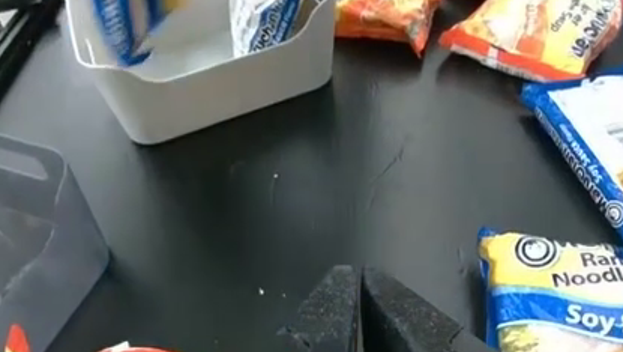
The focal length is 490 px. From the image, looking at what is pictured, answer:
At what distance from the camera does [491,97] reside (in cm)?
38.9

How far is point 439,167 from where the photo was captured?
13.60 inches

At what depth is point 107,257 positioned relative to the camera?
0.31 metres

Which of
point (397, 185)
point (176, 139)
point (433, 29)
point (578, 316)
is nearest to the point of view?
point (578, 316)

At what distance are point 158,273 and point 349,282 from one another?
0.796 feet

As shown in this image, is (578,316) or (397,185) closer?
(578,316)

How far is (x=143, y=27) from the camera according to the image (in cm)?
31.1

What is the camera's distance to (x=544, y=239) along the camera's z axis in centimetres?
26.0

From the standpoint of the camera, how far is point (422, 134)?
1.210ft

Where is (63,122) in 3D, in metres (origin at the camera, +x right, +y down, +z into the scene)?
(-0.212, -0.045, 0.417)

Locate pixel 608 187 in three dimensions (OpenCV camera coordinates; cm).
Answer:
(18.3, 0.7, 29.6)

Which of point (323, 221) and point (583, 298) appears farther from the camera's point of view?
point (323, 221)

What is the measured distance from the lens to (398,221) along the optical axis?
0.32 metres

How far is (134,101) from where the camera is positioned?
34.9 cm

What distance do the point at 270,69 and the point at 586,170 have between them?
23.0 cm

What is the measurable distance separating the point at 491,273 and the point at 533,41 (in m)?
0.21

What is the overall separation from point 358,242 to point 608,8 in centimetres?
29.2

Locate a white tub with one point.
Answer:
(204, 69)
